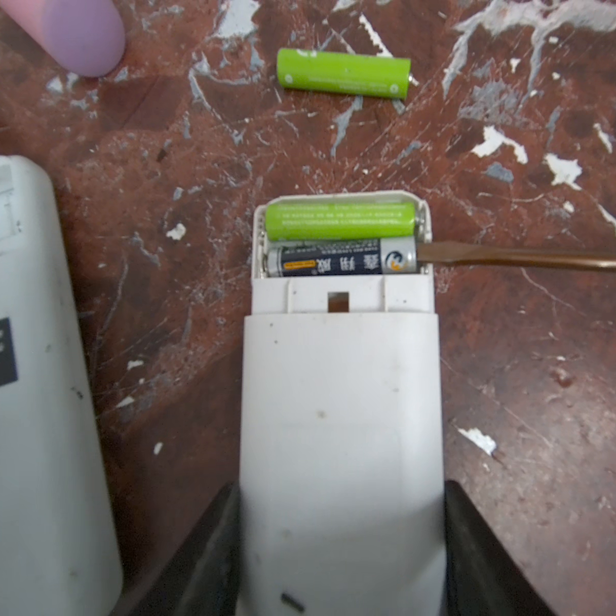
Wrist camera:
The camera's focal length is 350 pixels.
In the real world, how long is the lime-green battery @ (345,73)?
Answer:
~4.2 centimetres
From where this photo was taken, how far away is the lime-green battery @ (345,73)?
Answer:
~11.0 centimetres
